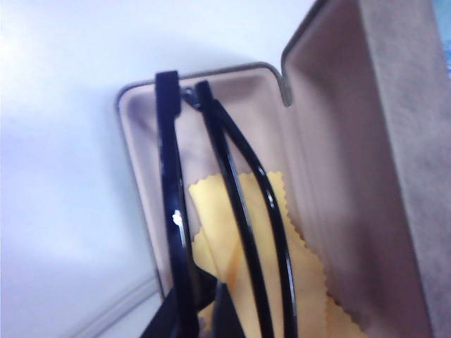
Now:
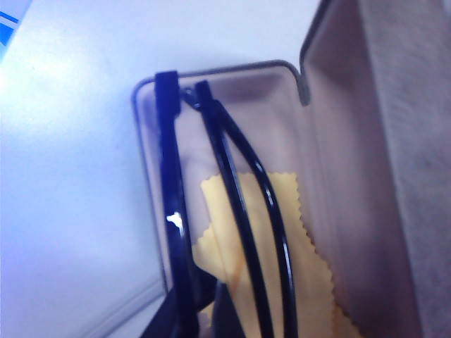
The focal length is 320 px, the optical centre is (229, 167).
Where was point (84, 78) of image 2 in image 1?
out of view
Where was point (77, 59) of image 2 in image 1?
out of view
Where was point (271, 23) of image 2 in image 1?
out of view
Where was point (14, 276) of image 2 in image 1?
out of view
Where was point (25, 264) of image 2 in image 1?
out of view
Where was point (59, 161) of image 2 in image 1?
out of view
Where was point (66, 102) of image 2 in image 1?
out of view
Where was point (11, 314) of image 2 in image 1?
out of view
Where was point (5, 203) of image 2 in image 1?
out of view
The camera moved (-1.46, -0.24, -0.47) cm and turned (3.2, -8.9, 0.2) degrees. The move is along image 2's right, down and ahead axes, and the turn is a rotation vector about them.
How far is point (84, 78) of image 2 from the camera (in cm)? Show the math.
In image 1: out of view, so can't triangulate
Estimated depth ≈ 13.5 cm
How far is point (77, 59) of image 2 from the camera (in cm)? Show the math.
In image 1: out of view, so can't triangulate
Estimated depth ≈ 13.5 cm
